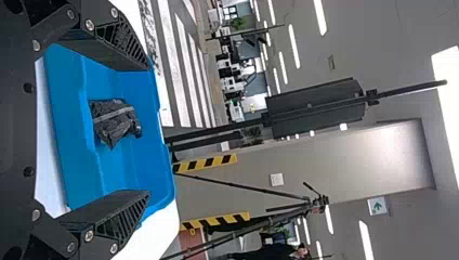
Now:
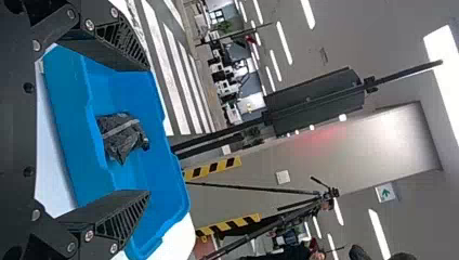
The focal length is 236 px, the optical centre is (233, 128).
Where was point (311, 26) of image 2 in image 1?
[322, 32]
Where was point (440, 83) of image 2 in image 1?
[442, 103]
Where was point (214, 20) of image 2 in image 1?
[227, 15]
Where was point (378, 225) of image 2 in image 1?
[366, 238]
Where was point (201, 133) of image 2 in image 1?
[201, 127]
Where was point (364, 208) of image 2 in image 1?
[354, 219]
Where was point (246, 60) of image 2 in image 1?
[254, 59]
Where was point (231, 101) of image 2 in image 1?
[234, 98]
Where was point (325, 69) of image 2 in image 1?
[330, 77]
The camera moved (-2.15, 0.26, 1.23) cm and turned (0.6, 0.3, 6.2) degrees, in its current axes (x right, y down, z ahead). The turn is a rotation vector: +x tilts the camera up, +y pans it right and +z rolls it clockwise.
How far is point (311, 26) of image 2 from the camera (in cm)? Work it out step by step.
Same point in image 1: (322, 32)
Lens distortion: small
Corrected for the turn = (322, 32) rotated by (-0.6, -0.3, -6.2) degrees = (310, 26)
Disparity in x = 310 - 311 = -1 px, too small to triangulate
Depth ~ 455.0 cm
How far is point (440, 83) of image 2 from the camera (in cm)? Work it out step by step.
Same point in image 1: (442, 103)
Lens distortion: small
Corrected for the turn = (442, 103) rotated by (-0.6, -0.3, -6.2) degrees = (436, 83)
Disparity in x = 436 - 440 = -4 px, too small to triangulate
Depth ~ 203.9 cm
